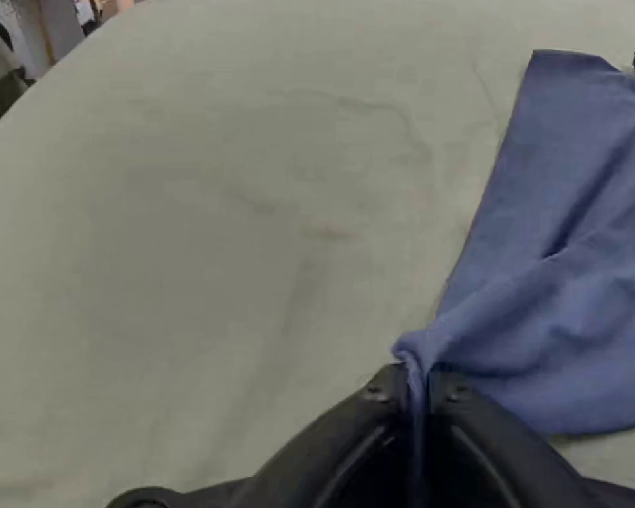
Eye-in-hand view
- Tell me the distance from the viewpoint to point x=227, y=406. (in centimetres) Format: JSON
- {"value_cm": 18.6}
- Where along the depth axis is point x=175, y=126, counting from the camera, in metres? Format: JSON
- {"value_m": 0.368}
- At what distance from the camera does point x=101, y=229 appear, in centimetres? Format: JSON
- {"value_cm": 29.3}
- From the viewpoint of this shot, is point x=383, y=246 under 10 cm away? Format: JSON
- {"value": false}
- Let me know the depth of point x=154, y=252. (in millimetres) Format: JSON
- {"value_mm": 264}
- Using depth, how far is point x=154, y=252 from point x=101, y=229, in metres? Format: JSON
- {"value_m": 0.074}
